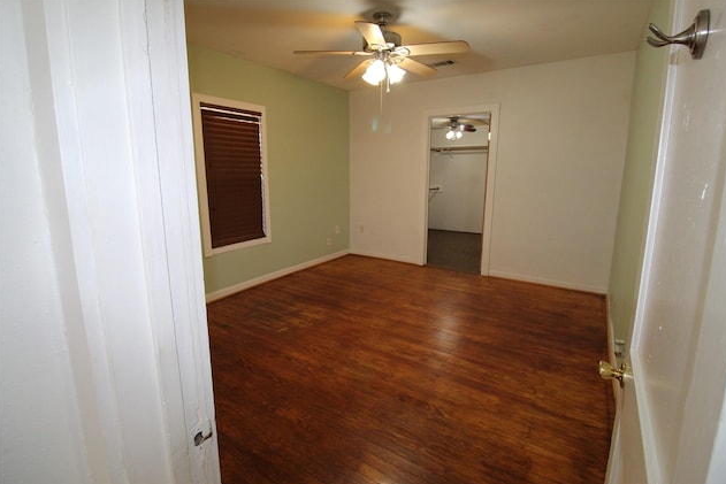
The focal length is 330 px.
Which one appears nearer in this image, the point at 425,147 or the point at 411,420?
the point at 411,420

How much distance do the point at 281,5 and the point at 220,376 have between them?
259cm

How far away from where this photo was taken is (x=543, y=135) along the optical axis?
3.71 m

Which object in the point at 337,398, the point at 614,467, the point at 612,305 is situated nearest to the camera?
the point at 614,467

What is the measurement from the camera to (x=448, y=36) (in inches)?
114

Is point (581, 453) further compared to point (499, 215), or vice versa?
point (499, 215)

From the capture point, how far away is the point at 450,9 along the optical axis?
240 cm

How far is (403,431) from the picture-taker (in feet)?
5.68

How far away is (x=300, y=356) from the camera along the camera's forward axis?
7.96 ft

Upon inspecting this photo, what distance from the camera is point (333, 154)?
481 centimetres

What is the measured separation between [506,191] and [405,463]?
3348 millimetres

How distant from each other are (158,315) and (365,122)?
15.7ft

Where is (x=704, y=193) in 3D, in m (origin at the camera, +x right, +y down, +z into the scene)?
(0.45, -0.06, 0.44)

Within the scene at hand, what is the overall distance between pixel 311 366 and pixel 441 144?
6151 millimetres

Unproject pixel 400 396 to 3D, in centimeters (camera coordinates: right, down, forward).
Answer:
(23, 92, 200)

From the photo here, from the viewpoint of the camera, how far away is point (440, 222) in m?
7.72

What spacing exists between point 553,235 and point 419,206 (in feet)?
5.56

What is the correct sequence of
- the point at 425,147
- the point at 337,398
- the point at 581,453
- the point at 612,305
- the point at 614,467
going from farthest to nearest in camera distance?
the point at 425,147 > the point at 612,305 > the point at 337,398 > the point at 581,453 > the point at 614,467

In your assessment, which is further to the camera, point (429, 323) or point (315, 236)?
point (315, 236)

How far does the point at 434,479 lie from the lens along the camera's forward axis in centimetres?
147

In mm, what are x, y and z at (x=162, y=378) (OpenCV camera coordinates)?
(-327, 223, 547)

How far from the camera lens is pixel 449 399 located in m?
1.98

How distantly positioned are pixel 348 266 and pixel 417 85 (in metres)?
2.60
